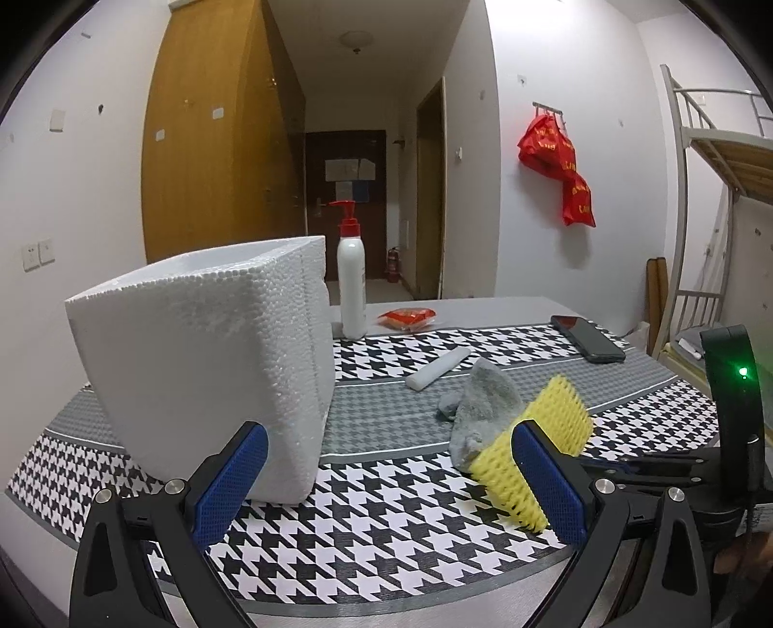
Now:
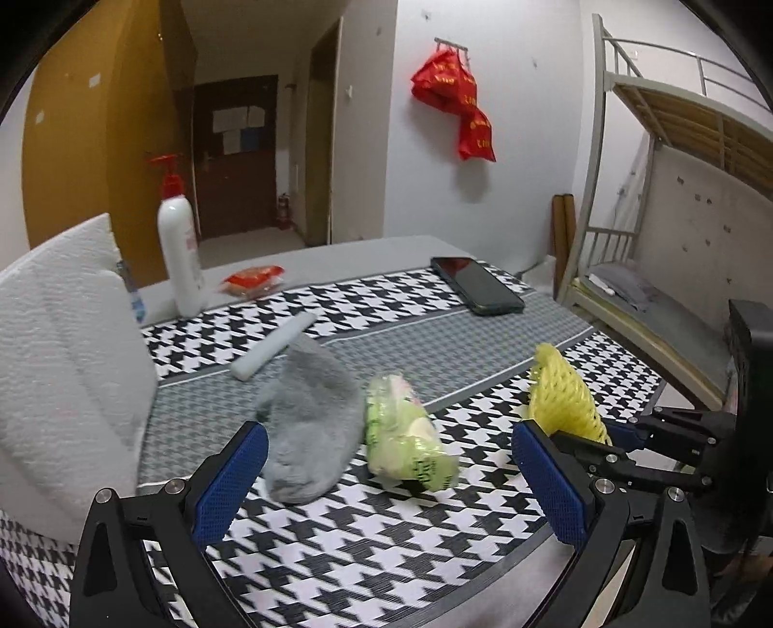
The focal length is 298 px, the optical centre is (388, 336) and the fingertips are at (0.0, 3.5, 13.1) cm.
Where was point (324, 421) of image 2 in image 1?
[496, 421]
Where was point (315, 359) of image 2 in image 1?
[493, 374]
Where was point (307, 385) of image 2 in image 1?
[485, 393]
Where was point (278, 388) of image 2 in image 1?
[463, 394]
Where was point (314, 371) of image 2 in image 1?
[492, 383]
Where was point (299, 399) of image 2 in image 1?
[479, 404]
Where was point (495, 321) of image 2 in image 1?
[603, 367]
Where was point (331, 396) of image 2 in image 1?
[503, 402]
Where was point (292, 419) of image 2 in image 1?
[472, 417]
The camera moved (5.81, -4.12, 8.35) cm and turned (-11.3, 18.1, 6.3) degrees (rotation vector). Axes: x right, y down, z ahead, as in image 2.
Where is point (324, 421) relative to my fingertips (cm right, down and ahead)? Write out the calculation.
Same point in image 1: (496, 421)
Lens distortion: too large to triangulate
Estimated depth ≈ 19.4 cm
Right of the camera ≈ -4.4 cm
Down from the camera ≈ 5.8 cm
Offset = (right, down, depth) − fingertips = (-4.4, 5.8, 19.4) − (0.0, 3.5, 13.1) = (-4.4, 2.3, 6.3) cm
Between the fingers? no
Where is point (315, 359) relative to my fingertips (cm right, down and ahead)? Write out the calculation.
Same point in image 1: (493, 374)
Lens distortion: too large to triangulate
Estimated depth ≈ 19.8 cm
Right of the camera ≈ -5.0 cm
Down from the camera ≈ 1.6 cm
Offset = (right, down, depth) − fingertips = (-5.0, 1.6, 19.8) − (0.0, 3.5, 13.1) = (-5.0, -1.9, 6.7) cm
Between the fingers? no
